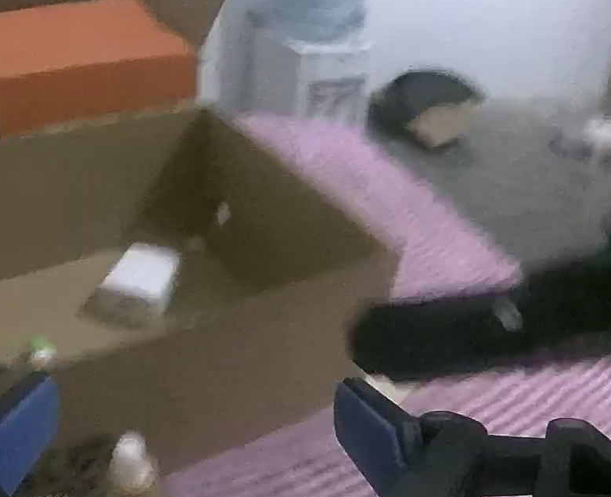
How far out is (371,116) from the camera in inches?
78.89

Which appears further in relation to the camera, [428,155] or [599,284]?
[428,155]

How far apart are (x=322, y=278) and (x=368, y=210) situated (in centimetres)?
28.4

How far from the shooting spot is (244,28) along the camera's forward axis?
1614 mm

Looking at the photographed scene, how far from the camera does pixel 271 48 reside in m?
1.561

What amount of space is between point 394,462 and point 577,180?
2.550ft

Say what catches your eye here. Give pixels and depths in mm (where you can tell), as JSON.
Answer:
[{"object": "white charger", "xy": [134, 282], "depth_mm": 381}, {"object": "water dispenser", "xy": [312, 30]}, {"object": "gold lid", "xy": [69, 480], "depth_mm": 250}, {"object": "orange box", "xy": [40, 72], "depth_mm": 659}, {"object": "dropper bottle", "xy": [134, 475], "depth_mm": 199}, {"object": "open cardboard box", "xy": [258, 364], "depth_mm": 283}]

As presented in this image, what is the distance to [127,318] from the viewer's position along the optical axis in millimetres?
388

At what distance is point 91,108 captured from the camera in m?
0.726

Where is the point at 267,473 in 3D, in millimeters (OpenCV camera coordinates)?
(-18, 124, 308)

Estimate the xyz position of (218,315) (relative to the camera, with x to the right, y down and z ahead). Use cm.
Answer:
(-3.6, 2.8, 24.5)

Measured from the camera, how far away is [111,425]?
24.6 centimetres

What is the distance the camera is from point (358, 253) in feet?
1.075

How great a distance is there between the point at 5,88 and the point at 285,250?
0.477 meters

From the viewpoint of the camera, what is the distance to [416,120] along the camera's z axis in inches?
74.94

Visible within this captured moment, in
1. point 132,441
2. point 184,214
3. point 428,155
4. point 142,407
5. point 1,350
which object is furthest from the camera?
point 428,155

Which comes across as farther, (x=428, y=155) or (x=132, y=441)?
(x=428, y=155)

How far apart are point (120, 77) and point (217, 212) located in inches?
14.78
